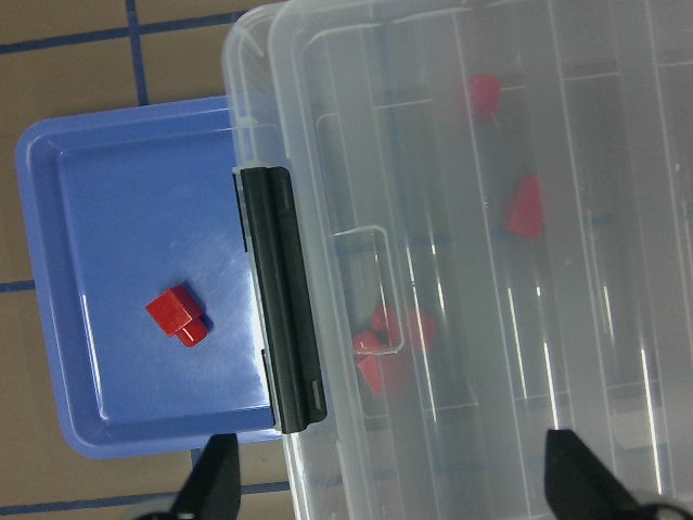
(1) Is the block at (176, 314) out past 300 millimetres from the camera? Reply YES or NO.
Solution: YES
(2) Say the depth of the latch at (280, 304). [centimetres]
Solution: 32.5 centimetres
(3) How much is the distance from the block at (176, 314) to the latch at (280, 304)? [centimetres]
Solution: 19.5 centimetres
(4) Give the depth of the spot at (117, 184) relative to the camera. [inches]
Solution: 19.7 inches
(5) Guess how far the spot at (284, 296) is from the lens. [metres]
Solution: 0.326 metres
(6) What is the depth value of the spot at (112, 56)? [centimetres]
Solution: 49.4 centimetres
